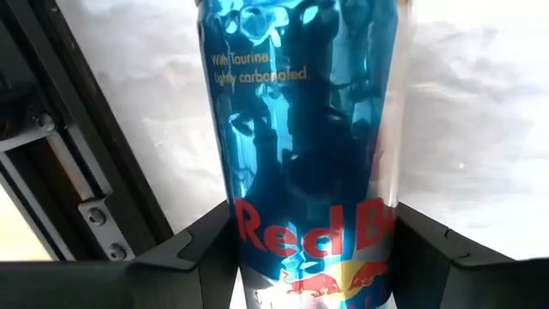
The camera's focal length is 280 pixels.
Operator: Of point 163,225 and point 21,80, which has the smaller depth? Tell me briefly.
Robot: Going with point 21,80.
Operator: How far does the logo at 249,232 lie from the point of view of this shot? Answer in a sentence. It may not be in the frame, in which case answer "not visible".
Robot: I'd estimate 72 mm.
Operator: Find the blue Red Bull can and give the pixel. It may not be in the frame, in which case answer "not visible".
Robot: 299,147
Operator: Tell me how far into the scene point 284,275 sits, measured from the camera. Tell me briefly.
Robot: Maybe 71 mm.
